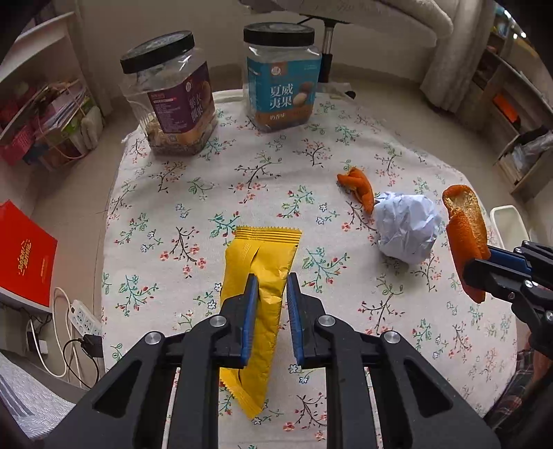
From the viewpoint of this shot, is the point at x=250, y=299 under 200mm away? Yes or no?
yes
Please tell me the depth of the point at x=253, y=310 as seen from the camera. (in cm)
9.4
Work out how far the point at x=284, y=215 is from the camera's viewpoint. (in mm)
235
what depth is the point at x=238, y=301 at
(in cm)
9.7
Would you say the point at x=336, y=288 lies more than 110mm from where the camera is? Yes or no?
yes
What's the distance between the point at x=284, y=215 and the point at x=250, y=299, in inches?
5.8
